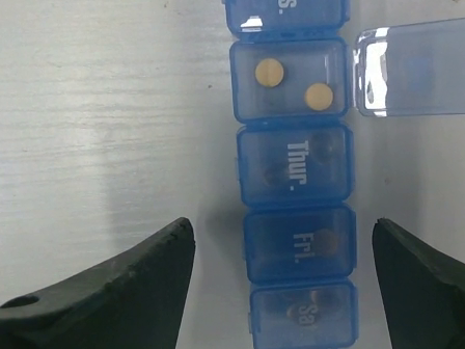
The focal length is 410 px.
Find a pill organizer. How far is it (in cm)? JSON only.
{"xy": [308, 317], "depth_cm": 14.5}
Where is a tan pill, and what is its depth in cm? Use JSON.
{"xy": [269, 73], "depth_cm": 13.3}
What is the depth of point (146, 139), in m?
0.153
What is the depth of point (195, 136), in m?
0.154
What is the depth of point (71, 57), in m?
0.146
